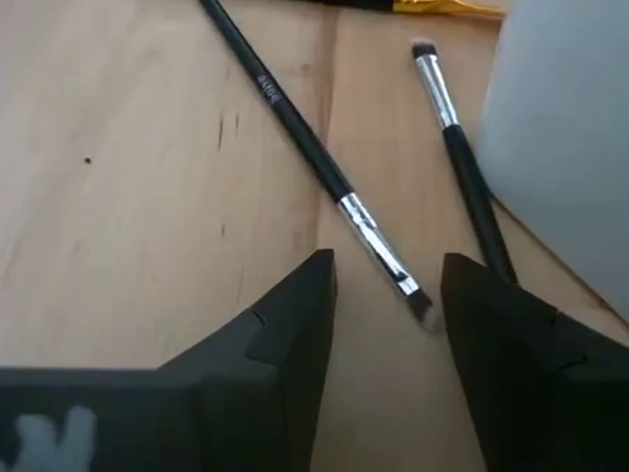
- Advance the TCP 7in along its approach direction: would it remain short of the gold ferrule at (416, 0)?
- no
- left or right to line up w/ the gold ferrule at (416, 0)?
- Confirmed: right.
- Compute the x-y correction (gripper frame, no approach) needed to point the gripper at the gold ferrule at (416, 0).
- Move the gripper 0.4in right and 2.9in up.
